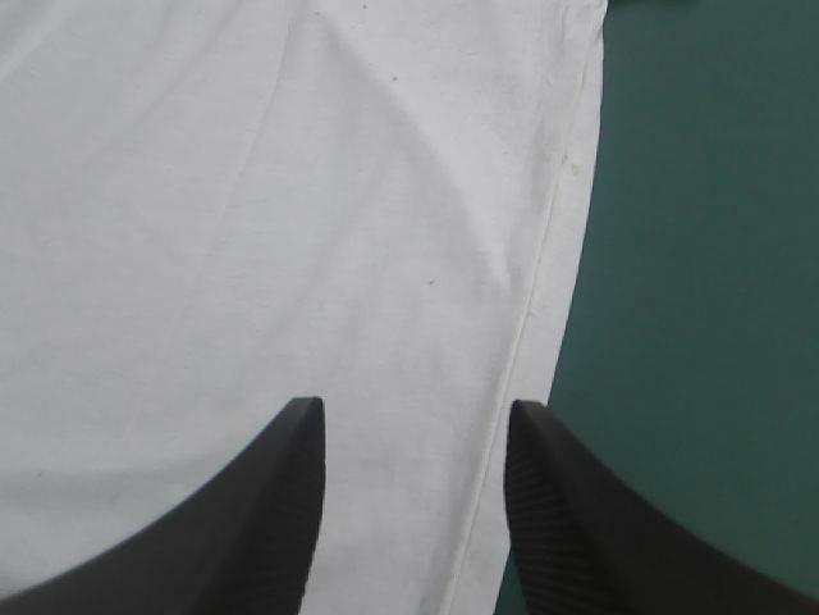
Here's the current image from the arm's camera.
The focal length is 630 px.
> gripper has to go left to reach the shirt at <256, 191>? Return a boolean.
true
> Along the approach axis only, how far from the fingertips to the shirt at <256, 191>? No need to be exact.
0.22m or so.
